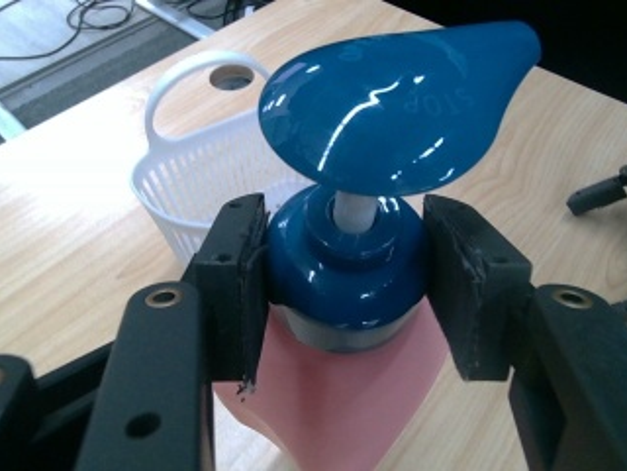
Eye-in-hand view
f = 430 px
quick check: the spot at [114, 232] or the pump bottle seen at [343, 285] closer to cam? Tell me briefly.
Closer: the pump bottle seen at [343, 285]
From this vantage point, how far off is the spot at [96, 28]? Roughly is fine. Tell me briefly.
Around 1688 mm.
How far does the spot at [541, 199] lie from the point of view of this shot? Roughly is fine. Tell me briefly.
Depth: 369 mm.
How far into the scene is the spot at [563, 179], counting from the camera? Roughly is fine. Answer in a sentence.
I'd say 381 mm.
Where along the depth axis is the spot at [40, 148], counting from the camera? Roughly is fine. Answer in a sentence.
I'd say 409 mm.
Tell me the distance from the viewpoint to the spot at [42, 138]. Roughly is fine. Tell me briefly.
Depth: 416 mm.
What's the depth of the spot at [49, 26] in this frame? Roughly is fine. Tell me briefly.
Looks like 1695 mm.
Work out how far the spot at [114, 232] is from the pump bottle seen at [343, 285]. Roughly is fine. Tell me briefly.
Estimated: 318 mm.
